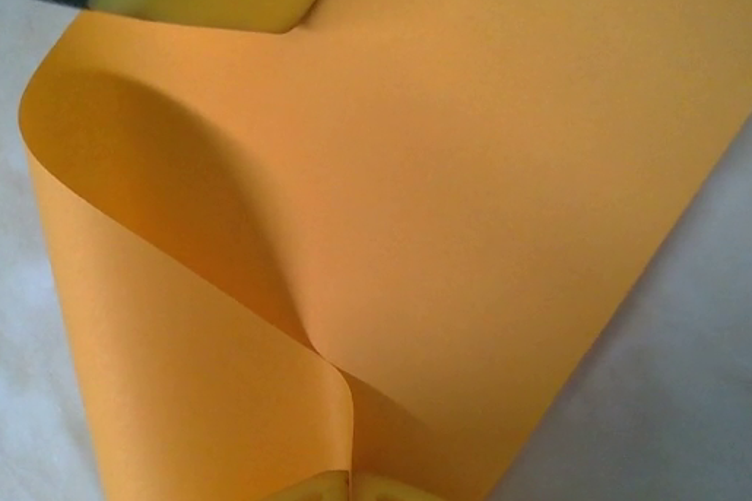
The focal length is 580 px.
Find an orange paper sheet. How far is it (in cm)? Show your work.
Position in the image: (345, 241)
Opposite edges: (54, 269), (704, 175)
Size in the image = sqrt((704 - 54)^2 + (269 - 175)^2) = 657 px
Real size: about 10.6 cm
Depth = focal length * real size / size in the image = 580 * 10.6 / 657 = 9.4 cm
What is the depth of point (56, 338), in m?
0.11
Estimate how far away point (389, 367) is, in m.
0.09
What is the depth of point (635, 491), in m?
0.08
